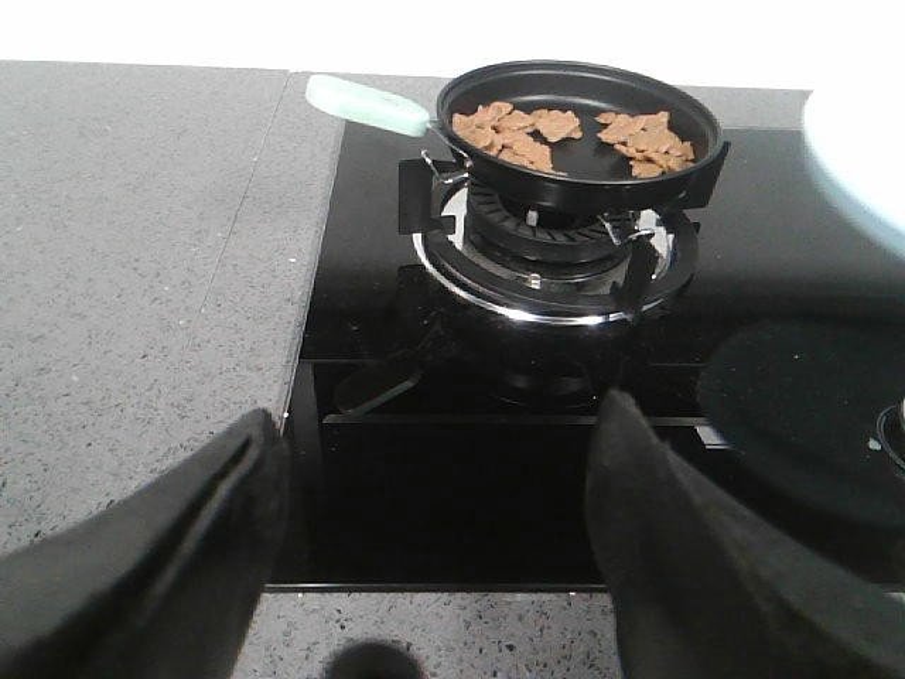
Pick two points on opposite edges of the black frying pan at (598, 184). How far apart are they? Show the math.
True size ≈ 22.0 cm
Edge pixels: (309, 99), (722, 159)
Apparent size = √((722 − 309)² + (159 − 99)²) = 417 px
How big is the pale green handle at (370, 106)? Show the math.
True size ≈ 6.1 cm
Edge pixels: (307, 88), (427, 122)
Apparent size = √((427 − 307)² + (122 − 88)²) = 125 px
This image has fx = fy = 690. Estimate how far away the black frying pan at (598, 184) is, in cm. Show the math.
Depth = focal length × true size ÷ apparent size = 690 × 22.0 ÷ 417 = 36.4 cm
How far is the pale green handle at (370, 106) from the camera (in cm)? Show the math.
Depth = focal length × true size ÷ apparent size = 690 × 6.1 ÷ 125 = 33.7 cm
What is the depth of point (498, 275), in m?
0.404
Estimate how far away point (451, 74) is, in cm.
67.8
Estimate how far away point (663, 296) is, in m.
0.406
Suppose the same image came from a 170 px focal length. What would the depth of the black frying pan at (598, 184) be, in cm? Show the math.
Depth = focal length × true size ÷ apparent size = 170 × 22.0 ÷ 417 = 9.0 cm
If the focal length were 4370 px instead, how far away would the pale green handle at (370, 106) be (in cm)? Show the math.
Depth = focal length × true size ÷ apparent size = 4370 × 6.1 ÷ 125 = 213.3 cm
